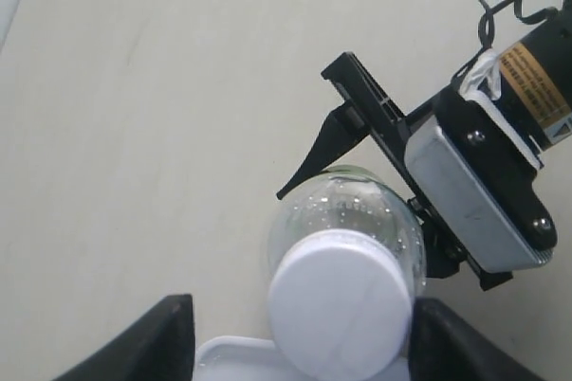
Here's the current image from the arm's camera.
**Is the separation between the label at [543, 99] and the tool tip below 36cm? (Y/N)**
Y

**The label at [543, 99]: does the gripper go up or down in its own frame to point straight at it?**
up

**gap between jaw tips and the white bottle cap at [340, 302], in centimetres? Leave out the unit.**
1.5

